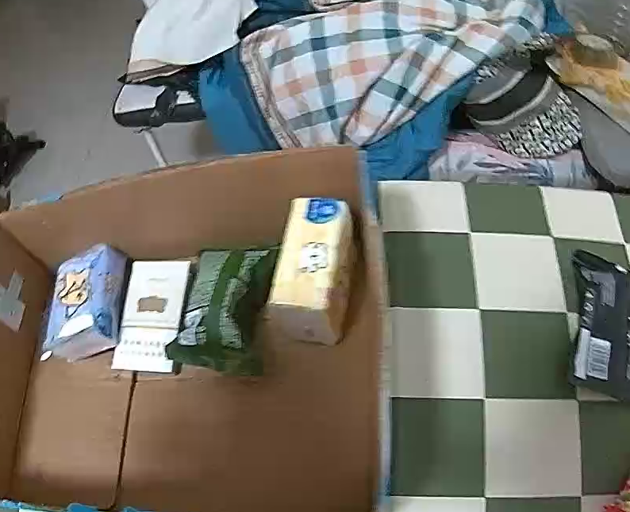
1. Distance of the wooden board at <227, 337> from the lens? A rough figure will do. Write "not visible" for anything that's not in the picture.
not visible
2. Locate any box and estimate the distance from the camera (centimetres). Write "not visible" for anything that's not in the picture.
<151, 471>, 33 cm
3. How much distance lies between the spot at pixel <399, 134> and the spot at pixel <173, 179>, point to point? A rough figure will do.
64 cm
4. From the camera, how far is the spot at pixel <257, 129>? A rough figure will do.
103 cm
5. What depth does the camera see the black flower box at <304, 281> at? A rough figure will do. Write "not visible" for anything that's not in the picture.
not visible
